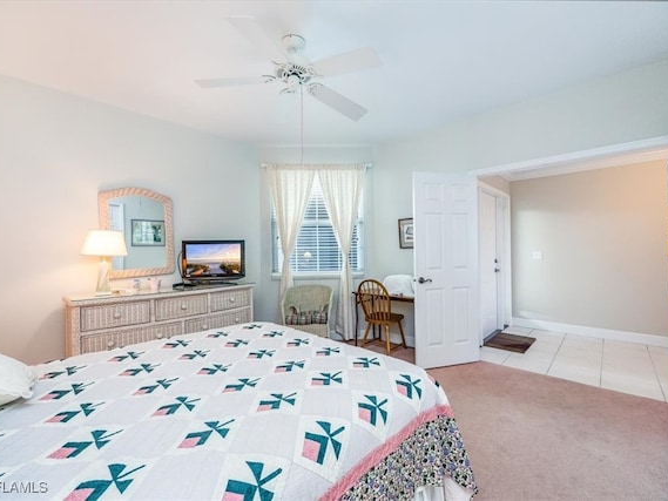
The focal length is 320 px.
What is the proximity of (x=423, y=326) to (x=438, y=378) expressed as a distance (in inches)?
19.7

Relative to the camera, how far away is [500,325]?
15.2ft

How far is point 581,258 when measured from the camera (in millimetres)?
4281

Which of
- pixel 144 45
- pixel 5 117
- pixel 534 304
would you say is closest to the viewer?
pixel 144 45

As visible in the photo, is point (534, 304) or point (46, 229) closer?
point (46, 229)

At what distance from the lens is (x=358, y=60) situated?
178 cm

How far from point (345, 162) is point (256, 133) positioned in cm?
118

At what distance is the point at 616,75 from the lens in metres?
2.52

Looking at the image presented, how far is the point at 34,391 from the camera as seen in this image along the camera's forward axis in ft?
4.46

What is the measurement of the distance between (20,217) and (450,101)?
3744 mm

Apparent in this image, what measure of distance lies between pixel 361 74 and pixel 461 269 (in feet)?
7.07

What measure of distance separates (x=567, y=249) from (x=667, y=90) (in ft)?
8.16

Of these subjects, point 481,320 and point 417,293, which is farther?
point 481,320

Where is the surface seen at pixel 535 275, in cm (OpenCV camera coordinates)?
(296, 36, 467)

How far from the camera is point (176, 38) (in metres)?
2.06

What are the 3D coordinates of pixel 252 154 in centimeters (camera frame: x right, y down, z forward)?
(-103, -123, 416)

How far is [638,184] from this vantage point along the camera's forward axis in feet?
12.7

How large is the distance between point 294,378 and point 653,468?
2078mm

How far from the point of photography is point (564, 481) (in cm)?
168

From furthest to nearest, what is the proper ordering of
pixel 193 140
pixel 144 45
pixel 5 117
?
1. pixel 193 140
2. pixel 5 117
3. pixel 144 45

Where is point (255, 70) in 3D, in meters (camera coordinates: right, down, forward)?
(-0.59, -1.36, 2.46)

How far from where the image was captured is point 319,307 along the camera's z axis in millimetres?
3939
